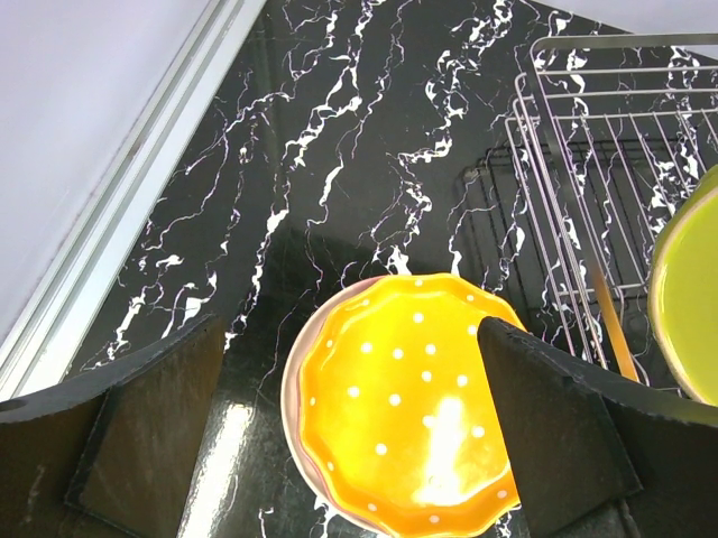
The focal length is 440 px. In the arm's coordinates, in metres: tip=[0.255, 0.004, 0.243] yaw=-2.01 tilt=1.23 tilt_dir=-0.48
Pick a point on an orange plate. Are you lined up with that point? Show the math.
Orange plate: pixel (399, 432)
Going straight down, the gripper lands at: (331, 389)
Error right in the picture ≈ 0.053 m
Error up in the picture ≈ -0.031 m
Picture right, in the arm's axes = (cos(yaw), sin(yaw)) = (cos(-2.01), sin(-2.01)) = (-0.425, -0.905)
Picture up, in the arm's axes = (-sin(yaw), cos(yaw)) = (0.905, -0.425)
Move = error right × picture right + error up × picture up = 0.053 × (-0.425, -0.905) + (-0.031) × (0.905, -0.425) = (-0.051, -0.035) m
Goal = tip + move = (0.255, 0.004) + (-0.051, -0.035) = (0.204, -0.031) m
Length of the move = √((-0.051)² + (-0.035)²) = 0.062 m
Lined up (within 0.02 m)? 0.062 ≥ 0.02, so no
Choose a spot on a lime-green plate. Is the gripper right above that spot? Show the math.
Lime-green plate: pixel (684, 277)
Going straight down, the gripper lands at: (331, 389)
Error right in the picture ≈ 0.203 m
Error up in the picture ≈ 0.055 m
Picture right, in the arm's axes = (cos(yaw), sin(yaw)) = (cos(-2.01), sin(-2.01)) = (-0.425, -0.905)
Picture up, in the arm's axes = (-sin(yaw), cos(yaw)) = (0.905, -0.425)
Move = error right × picture right + error up × picture up = 0.203 × (-0.425, -0.905) + 0.055 × (0.905, -0.425) = (-0.037, -0.207) m
Goal = tip + move = (0.255, 0.004) + (-0.037, -0.207) = (0.218, -0.203) m
Length of the move = √((-0.037)² + (-0.207)²) = 0.210 m
Lined up (within 0.02 m)? 0.210 ≥ 0.02, so no
